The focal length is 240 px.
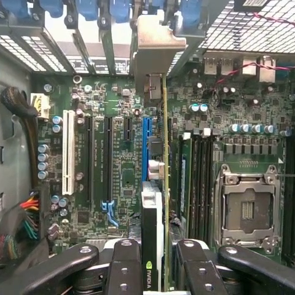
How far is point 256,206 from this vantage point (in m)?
0.273

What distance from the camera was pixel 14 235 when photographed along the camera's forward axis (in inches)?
7.35

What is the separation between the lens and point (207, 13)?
15.7cm

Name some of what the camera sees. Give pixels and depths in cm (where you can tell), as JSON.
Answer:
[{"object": "motherboard", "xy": [117, 178], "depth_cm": 26.1}, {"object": "CPU socket", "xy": [249, 208], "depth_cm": 27.3}, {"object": "gpu", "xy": [162, 184]}]

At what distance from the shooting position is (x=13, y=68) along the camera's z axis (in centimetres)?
21.1

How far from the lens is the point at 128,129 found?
0.254 metres

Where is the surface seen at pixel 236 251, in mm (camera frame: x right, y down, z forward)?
(37, 43, 100)

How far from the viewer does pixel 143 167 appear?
25.8 centimetres

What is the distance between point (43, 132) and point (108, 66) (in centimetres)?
9.8

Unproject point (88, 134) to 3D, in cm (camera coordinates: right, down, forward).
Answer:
(-6.2, -1.4, 25.2)

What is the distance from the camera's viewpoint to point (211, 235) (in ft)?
0.884

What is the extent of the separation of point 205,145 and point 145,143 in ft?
0.217

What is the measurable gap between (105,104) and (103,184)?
8.6 cm

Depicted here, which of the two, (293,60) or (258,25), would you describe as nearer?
(258,25)

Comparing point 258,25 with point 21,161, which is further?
point 21,161

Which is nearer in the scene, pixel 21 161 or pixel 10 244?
pixel 10 244

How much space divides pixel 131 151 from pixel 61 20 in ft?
0.477

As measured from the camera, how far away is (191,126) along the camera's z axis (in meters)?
0.262
